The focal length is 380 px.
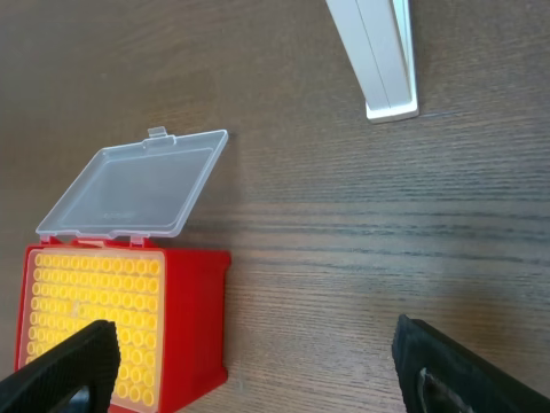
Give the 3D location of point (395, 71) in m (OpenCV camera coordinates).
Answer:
(0.055, -0.061, 0.174)

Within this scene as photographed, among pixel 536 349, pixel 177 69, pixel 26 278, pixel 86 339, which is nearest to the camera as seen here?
pixel 86 339

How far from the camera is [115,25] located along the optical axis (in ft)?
1.049

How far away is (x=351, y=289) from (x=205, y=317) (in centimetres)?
8.4

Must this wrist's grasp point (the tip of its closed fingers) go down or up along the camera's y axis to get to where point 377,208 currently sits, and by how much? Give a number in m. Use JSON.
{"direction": "up", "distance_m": 0.030}

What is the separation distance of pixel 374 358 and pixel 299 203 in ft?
0.305

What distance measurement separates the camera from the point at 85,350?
0.085 meters

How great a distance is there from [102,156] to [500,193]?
0.272 m

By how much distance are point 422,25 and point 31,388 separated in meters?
0.229

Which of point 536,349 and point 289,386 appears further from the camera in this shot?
point 289,386

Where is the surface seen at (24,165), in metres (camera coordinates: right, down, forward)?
(-0.245, -0.040, 0.355)

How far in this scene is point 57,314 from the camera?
8.63 inches

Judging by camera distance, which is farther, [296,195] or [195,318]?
[296,195]

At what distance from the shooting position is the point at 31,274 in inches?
9.17

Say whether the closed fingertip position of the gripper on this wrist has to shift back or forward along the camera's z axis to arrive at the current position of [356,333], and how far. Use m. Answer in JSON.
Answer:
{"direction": "forward", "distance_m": 0.102}

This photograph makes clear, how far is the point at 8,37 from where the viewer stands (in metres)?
0.398

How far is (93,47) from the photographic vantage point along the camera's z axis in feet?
1.082

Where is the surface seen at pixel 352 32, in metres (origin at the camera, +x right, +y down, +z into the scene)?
(0.031, -0.071, 0.156)

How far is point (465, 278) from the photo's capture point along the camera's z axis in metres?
0.183

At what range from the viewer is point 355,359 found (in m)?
0.199

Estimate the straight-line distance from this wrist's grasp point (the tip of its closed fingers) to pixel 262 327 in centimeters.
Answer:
13.2

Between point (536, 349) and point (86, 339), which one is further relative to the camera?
point (536, 349)

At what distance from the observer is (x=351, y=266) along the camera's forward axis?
0.206 metres

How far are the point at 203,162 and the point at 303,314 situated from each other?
4.43 inches

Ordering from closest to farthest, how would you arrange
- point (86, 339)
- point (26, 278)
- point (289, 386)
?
point (86, 339) < point (289, 386) < point (26, 278)

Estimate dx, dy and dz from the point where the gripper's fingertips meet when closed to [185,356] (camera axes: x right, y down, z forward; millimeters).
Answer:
(-43, 48, 96)

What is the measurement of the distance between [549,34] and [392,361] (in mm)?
173
